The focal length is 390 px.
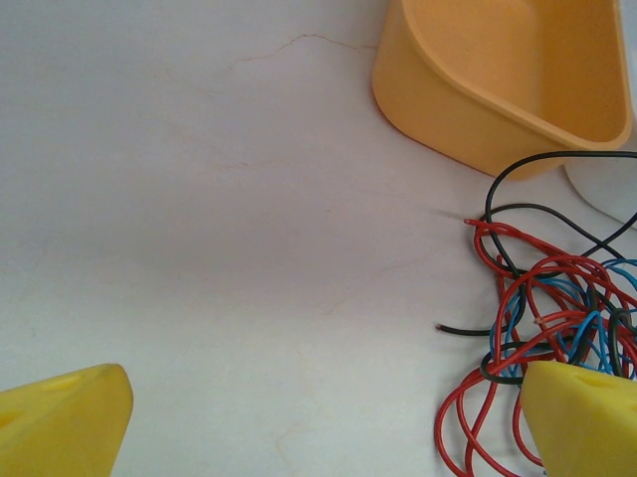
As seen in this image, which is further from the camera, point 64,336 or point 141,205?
point 141,205

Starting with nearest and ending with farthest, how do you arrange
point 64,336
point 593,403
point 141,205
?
1. point 593,403
2. point 64,336
3. point 141,205

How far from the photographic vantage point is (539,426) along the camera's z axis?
87mm

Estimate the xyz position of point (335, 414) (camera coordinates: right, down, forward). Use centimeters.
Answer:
(0.8, 8.3, 18.3)

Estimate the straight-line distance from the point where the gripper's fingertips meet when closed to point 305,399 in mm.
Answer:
96

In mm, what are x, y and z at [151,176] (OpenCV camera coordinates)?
(-83, -31, 193)

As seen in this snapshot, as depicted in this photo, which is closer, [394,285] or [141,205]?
[141,205]

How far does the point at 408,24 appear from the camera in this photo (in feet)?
0.651

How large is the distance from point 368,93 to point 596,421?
233 millimetres

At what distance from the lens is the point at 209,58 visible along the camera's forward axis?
0.230m

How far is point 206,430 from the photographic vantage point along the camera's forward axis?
163 mm

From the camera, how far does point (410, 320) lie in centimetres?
21.3

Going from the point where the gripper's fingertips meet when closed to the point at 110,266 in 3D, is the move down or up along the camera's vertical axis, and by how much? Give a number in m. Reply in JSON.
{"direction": "up", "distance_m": 0.022}

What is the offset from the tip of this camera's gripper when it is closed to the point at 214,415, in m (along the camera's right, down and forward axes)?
(-0.046, 0.041, 0.072)

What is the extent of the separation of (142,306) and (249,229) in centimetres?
6.2

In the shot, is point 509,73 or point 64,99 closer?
point 64,99

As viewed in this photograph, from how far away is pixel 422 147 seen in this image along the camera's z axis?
0.261 metres

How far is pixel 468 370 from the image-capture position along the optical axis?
8.43 inches

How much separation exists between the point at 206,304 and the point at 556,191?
0.865 ft

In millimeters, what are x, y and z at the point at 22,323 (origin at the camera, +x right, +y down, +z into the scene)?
(-119, 34, 155)

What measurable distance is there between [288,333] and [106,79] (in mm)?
162

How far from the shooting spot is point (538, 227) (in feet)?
0.892

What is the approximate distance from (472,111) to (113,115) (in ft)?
0.620

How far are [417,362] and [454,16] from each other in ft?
0.921

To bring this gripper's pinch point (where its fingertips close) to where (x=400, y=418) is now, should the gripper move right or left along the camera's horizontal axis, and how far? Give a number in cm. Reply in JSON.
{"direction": "right", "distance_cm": 3.9}

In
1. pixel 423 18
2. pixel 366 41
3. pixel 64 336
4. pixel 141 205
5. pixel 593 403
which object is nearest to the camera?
pixel 593 403

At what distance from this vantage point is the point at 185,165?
201 millimetres
